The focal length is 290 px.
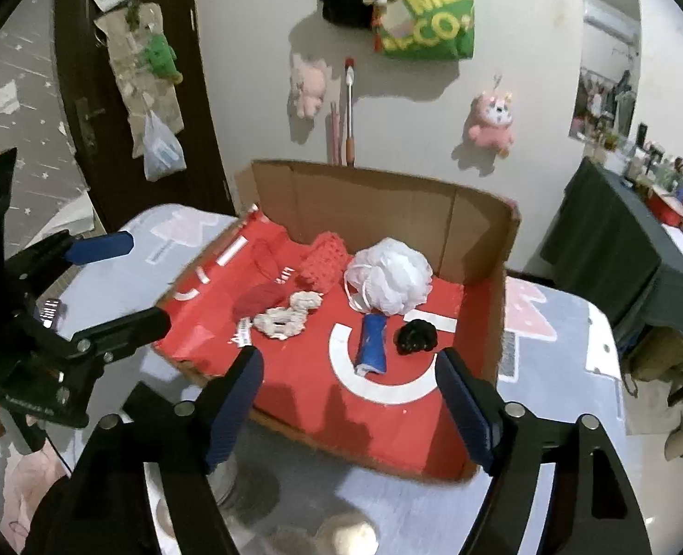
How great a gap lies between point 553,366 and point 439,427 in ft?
0.549

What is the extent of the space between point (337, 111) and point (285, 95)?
28.2 cm

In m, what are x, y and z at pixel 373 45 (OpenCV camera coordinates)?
(0.117, -0.898, 0.831)

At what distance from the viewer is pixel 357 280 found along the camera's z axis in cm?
34.0

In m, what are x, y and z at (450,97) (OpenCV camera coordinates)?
(0.415, -0.688, 0.879)

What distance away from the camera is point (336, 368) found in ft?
0.948

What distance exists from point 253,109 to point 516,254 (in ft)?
4.919

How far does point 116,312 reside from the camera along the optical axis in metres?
0.357

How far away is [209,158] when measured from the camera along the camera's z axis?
1419 millimetres

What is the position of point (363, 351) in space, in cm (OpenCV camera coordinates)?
(2.3, 7.5, 28.6)

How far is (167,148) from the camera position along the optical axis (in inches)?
38.24

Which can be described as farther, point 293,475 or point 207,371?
point 207,371

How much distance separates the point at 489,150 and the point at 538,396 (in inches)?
40.74

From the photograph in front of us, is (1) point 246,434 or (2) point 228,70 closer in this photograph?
(1) point 246,434

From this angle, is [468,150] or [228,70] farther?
[228,70]

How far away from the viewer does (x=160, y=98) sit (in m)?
0.918

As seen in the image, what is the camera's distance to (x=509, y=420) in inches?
2.56

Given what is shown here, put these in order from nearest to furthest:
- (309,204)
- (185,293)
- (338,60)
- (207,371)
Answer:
(207,371) → (185,293) → (309,204) → (338,60)

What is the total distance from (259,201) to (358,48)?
36.19 inches

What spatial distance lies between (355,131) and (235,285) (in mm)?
1026

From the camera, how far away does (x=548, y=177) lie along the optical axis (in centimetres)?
90.5

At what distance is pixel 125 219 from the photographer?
0.994 metres

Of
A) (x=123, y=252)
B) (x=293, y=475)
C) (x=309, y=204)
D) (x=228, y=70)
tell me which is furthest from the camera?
(x=228, y=70)
